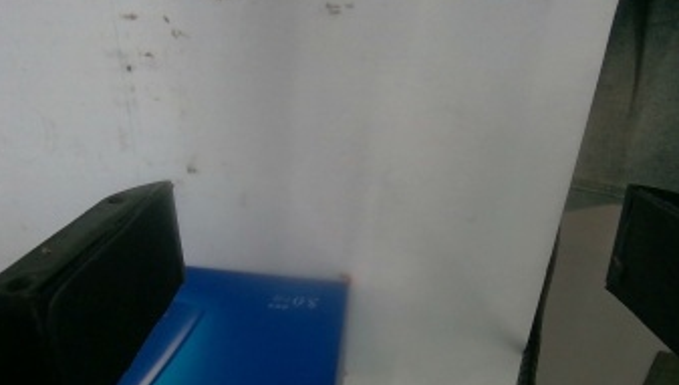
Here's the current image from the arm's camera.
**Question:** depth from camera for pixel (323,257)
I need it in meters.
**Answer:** Approx. 0.325 meters.

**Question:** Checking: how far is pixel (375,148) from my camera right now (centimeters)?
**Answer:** Approx. 28.9 centimeters.

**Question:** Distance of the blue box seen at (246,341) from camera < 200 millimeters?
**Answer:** No.

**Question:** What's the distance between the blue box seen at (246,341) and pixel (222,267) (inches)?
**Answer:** Approx. 3.0 inches.

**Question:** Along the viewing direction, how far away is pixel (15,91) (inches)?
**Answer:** Approx. 11.7 inches.

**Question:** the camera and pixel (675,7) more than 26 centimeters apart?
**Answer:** Yes.

